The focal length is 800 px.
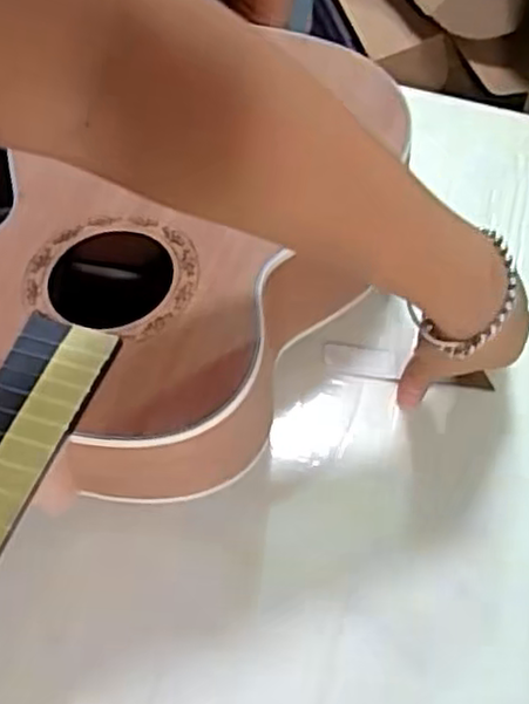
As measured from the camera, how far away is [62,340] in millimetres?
382

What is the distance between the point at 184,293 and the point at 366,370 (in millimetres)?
137

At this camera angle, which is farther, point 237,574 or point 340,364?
point 340,364

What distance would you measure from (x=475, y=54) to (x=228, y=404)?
25.10 inches

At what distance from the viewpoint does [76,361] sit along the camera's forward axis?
1.228 feet

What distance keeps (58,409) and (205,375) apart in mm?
68

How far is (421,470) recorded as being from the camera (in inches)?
17.96

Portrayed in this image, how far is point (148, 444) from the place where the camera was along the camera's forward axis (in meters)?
0.356

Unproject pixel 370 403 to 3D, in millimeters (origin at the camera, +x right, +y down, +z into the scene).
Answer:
(63, 32, 474)

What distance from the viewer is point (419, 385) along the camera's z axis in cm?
46.7

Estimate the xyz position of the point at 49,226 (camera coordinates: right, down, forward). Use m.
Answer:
(-0.114, -0.065, 0.432)

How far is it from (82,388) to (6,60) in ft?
0.537

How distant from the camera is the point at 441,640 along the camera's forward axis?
0.399 m

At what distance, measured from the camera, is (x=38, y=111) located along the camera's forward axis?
0.260 m

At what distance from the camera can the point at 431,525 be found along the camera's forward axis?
439mm

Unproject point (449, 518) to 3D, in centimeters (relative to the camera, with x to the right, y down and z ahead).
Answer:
(10.4, 9.4, 44.1)

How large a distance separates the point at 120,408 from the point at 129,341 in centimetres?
3.7

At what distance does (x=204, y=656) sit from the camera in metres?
0.395
